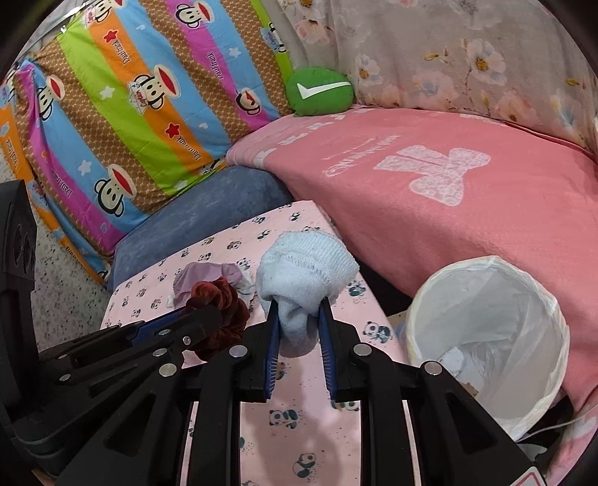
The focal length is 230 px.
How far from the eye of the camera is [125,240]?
79.4 cm

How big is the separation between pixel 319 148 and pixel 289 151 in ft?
0.35

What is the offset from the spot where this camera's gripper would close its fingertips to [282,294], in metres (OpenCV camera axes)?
(-0.009, -0.017, -0.025)

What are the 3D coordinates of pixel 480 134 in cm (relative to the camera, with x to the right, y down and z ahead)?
(53.6, -35.0, 46.4)

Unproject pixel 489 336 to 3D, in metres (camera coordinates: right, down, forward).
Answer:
(0.354, 0.158, 0.306)

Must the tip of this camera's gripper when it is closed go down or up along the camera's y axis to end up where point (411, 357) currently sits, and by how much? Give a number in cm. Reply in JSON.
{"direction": "down", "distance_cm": 7.8}

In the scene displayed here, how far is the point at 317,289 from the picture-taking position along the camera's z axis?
10.4 cm

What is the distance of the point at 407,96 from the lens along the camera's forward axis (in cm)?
78.2

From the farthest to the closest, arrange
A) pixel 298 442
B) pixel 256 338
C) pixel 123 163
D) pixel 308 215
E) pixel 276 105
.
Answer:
pixel 276 105 → pixel 123 163 → pixel 308 215 → pixel 298 442 → pixel 256 338

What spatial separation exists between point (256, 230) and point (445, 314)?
1.370 feet

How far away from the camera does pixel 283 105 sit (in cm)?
105.6

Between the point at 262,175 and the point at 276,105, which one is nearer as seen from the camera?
the point at 262,175

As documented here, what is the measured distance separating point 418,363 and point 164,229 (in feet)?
2.72

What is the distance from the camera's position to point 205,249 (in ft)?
1.71

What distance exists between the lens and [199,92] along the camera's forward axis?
0.75 m

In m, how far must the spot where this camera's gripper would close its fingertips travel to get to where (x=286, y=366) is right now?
0.18

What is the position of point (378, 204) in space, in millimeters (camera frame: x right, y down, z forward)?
(147, -89, 415)

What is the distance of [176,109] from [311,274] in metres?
1.02

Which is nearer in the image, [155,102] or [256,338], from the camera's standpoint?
[256,338]

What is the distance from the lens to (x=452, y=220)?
0.30m

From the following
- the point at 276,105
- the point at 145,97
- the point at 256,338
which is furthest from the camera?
the point at 276,105

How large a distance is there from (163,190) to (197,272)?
0.75 metres

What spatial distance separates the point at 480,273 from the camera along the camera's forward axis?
265 millimetres

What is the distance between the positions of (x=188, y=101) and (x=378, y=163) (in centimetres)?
83.2

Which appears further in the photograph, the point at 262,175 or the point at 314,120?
the point at 314,120

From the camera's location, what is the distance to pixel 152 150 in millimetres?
749

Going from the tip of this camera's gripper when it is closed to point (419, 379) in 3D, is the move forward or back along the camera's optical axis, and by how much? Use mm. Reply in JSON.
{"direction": "back", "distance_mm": 64}
